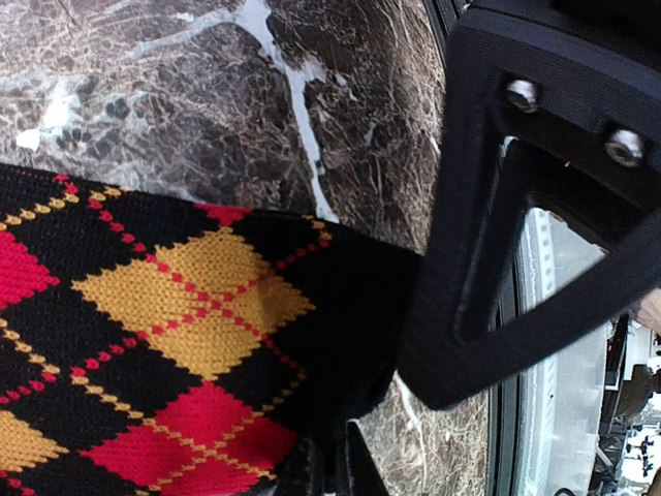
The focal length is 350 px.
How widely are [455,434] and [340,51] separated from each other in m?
0.174

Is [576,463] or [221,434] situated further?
[576,463]

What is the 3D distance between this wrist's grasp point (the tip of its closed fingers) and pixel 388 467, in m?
0.044

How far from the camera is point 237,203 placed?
0.089 m

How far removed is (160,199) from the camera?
0.071 m

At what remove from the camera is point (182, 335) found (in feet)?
0.230

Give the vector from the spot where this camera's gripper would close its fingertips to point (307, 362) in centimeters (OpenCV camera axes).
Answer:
(-0.6, -2.5, -0.5)

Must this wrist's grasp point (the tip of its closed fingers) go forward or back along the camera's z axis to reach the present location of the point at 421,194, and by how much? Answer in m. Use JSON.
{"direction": "forward", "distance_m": 0.046}

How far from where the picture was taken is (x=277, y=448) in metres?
0.080

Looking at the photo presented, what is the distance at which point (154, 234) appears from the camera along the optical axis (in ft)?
0.226

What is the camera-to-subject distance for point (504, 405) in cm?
18.0

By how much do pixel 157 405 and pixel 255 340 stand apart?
0.028 m

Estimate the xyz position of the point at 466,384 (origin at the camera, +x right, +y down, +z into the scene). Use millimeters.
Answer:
(30, 28, 66)

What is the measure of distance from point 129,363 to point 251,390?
0.097ft

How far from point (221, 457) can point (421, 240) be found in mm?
104

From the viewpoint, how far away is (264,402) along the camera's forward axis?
3.17 inches

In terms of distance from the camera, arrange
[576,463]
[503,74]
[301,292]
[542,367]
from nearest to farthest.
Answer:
1. [503,74]
2. [301,292]
3. [542,367]
4. [576,463]

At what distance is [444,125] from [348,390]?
0.069 meters

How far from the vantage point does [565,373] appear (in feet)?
0.860

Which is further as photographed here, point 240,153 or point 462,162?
point 240,153

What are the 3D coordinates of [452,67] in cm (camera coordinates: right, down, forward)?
(2.7, -3.7, 6.3)

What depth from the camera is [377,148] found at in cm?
12.4

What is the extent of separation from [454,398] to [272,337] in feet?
0.146

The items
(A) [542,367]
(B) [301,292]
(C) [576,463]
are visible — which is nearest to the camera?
(B) [301,292]

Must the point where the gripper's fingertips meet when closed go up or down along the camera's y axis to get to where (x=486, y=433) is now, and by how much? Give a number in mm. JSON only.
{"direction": "down", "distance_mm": 50}

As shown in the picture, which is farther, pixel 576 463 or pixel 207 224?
pixel 576 463

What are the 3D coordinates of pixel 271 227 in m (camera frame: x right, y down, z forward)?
(-0.012, -0.005, 0.084)
